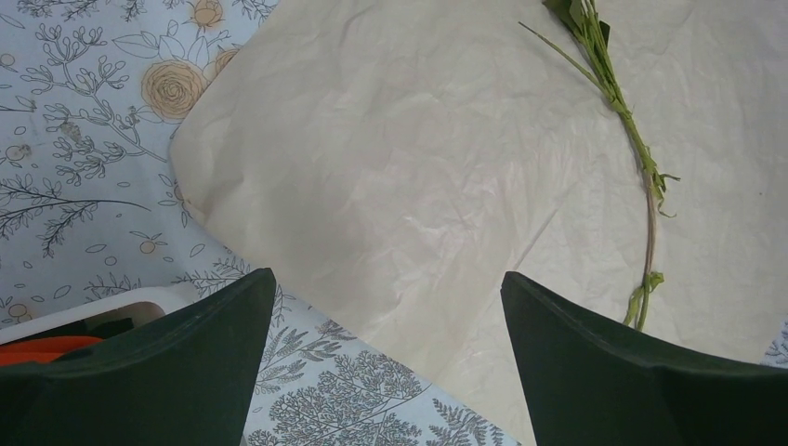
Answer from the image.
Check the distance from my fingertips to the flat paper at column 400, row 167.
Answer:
15.7 cm
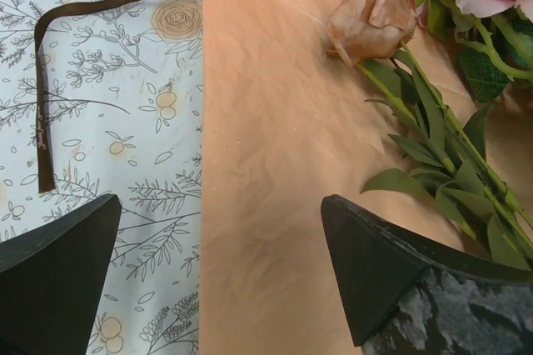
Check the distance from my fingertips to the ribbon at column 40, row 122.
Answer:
14.1 cm
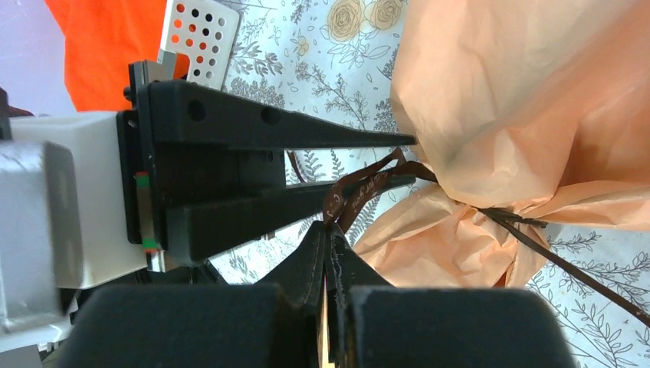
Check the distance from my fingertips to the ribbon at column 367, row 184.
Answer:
3.1 cm
